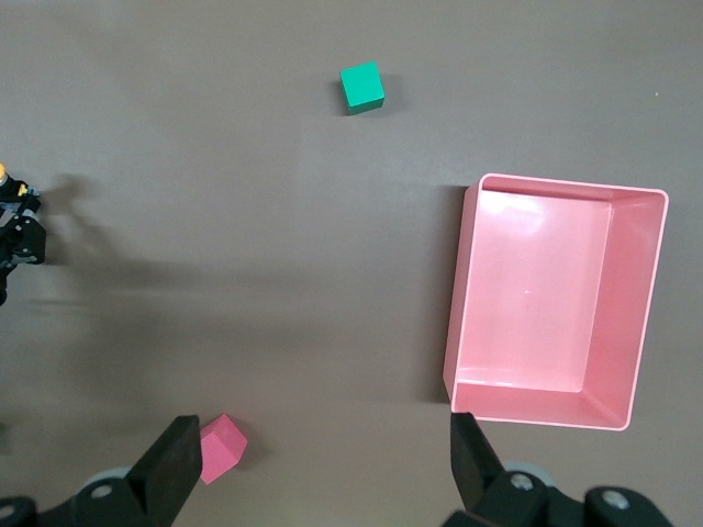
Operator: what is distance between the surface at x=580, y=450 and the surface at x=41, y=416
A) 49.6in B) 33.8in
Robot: B
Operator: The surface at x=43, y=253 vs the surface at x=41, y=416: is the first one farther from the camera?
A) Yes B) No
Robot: B
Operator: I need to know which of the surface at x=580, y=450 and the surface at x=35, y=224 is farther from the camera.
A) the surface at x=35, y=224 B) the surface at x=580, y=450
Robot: B
